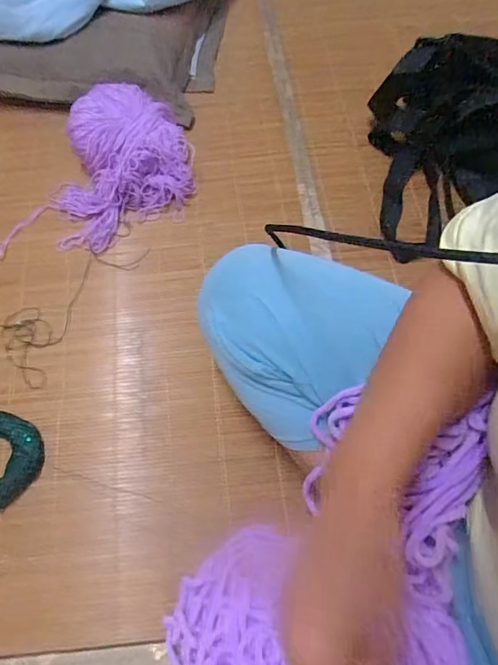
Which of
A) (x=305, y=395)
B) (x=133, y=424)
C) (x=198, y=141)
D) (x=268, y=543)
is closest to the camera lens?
(x=305, y=395)

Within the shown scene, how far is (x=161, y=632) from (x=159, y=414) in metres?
0.202

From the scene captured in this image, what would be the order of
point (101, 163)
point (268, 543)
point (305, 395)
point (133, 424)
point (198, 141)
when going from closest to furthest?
point (305, 395), point (268, 543), point (133, 424), point (101, 163), point (198, 141)

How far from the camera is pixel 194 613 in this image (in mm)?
452

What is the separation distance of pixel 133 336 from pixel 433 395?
1.146 feet

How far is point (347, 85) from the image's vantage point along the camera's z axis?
777 millimetres

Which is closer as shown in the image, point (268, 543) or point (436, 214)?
point (268, 543)

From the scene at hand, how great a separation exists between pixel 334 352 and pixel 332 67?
0.630 m

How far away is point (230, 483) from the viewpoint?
20.49 inches

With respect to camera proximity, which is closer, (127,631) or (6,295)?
(127,631)

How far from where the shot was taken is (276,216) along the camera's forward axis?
660 millimetres

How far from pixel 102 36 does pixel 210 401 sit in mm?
574

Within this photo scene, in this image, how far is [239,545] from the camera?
48.1cm

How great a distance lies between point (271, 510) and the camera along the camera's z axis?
512 millimetres

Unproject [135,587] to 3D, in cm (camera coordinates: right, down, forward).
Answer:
(-11.7, 24.8, 47.8)

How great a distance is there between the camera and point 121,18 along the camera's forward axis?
65.5cm

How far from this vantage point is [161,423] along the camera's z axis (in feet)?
1.753

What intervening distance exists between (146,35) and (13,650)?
31.74 inches

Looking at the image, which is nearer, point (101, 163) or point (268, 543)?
point (268, 543)

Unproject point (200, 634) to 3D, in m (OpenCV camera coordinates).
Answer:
(-0.048, 0.260, 0.438)

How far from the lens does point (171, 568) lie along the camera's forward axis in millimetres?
486

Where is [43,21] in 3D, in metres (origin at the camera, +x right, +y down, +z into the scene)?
(-0.312, -0.474, 0.618)

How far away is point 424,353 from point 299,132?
19.52 inches
